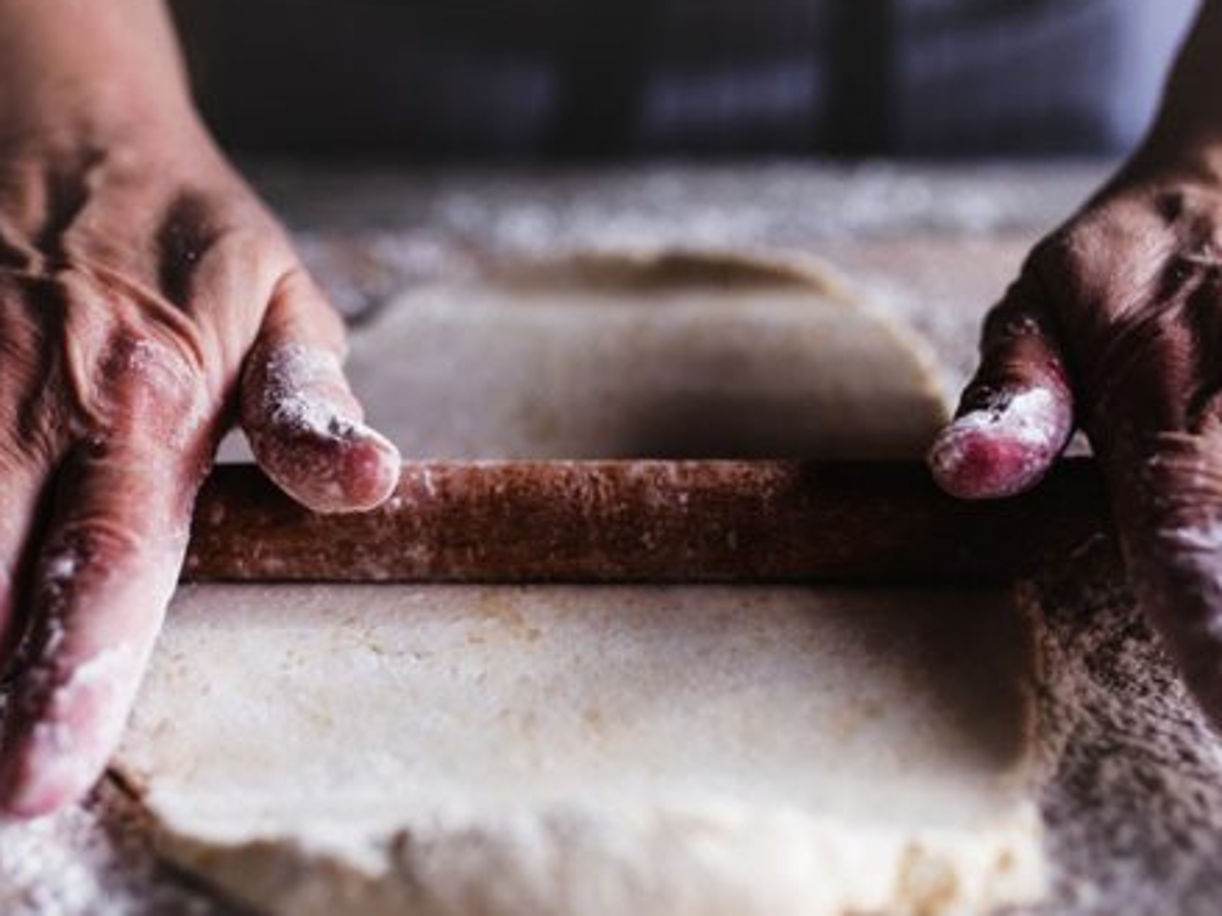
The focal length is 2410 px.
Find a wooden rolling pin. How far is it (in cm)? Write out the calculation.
Position in the image: (644, 527)
Edge pixels: (193, 535), (1103, 519)
Size in the image = √((1103 - 193)² + (535 - 519)²) = 910 px
True size ≈ 20.5 cm
Depth = focal length × true size / size in the image = 2410 × 20.5 / 910 = 54.3 cm
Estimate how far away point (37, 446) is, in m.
0.529
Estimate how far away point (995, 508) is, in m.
0.534
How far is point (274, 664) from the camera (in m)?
0.529
